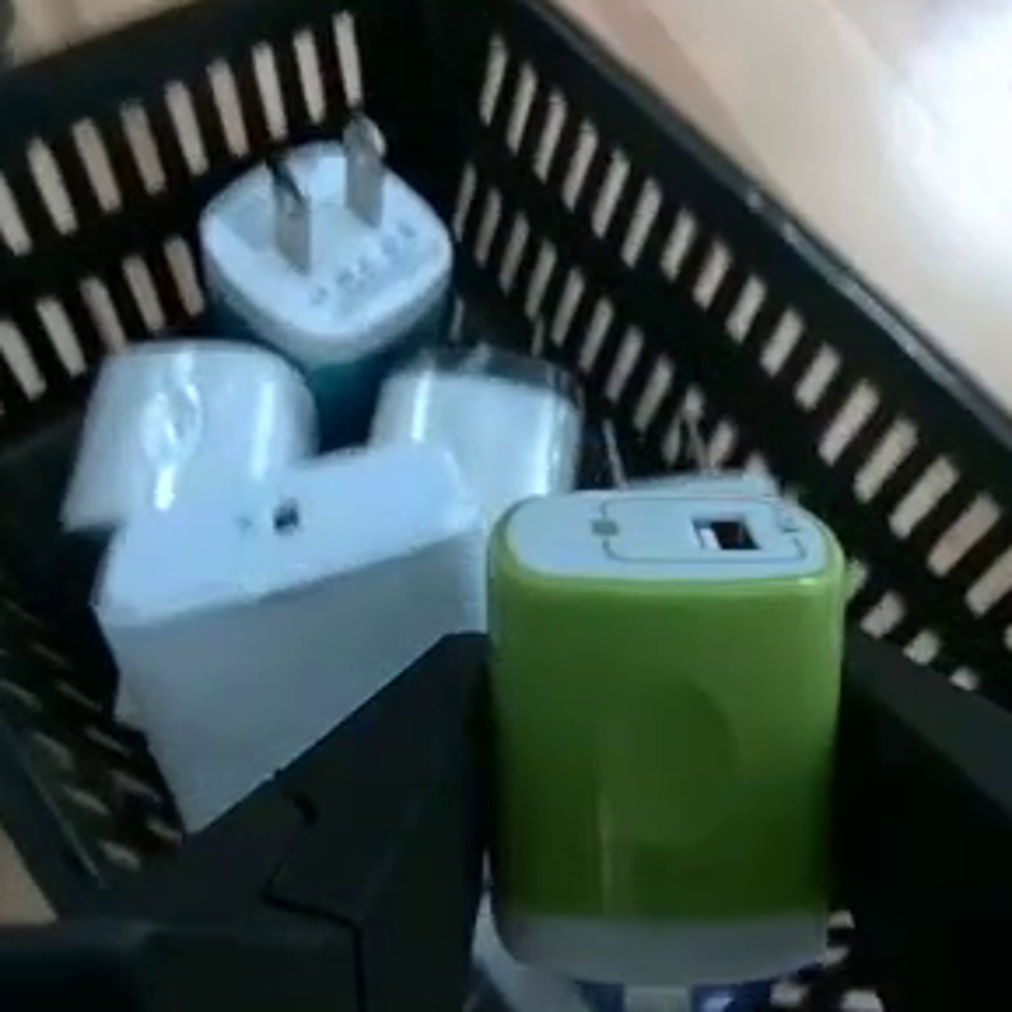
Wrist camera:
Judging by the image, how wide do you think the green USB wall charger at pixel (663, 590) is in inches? 1.0 in
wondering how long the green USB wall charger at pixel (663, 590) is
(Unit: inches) 1.6 in
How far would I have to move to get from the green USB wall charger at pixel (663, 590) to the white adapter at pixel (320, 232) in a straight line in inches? 3.7 in
